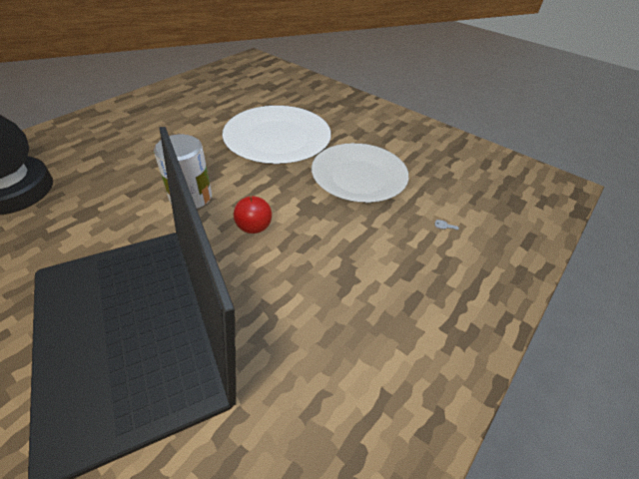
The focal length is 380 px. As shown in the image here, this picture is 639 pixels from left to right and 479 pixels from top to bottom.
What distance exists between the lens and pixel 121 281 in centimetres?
53.7

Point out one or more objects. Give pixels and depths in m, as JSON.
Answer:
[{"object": "plate", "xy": [359, 173], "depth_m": 0.754}, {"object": "laptop", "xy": [130, 344], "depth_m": 0.472}]

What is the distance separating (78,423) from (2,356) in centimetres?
15.4

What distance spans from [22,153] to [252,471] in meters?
0.601

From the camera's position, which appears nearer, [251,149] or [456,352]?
[456,352]

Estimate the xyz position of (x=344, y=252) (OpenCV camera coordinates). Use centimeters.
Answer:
(4.1, 2.2, 61.1)

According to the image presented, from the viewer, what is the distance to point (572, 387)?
144.9 centimetres

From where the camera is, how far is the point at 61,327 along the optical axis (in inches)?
19.09

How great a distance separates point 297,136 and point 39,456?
2.226ft

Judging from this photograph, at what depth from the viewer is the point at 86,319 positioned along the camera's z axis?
1.621ft

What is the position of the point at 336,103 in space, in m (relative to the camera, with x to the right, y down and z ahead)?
(0.044, -0.345, 0.959)

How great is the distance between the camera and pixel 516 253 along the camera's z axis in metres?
0.627

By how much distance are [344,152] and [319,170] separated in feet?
0.279

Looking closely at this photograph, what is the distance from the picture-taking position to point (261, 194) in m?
0.702

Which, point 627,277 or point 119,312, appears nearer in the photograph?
point 119,312

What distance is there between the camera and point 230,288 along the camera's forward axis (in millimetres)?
553

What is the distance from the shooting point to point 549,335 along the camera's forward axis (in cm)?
160.1

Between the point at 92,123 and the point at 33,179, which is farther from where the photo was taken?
the point at 92,123
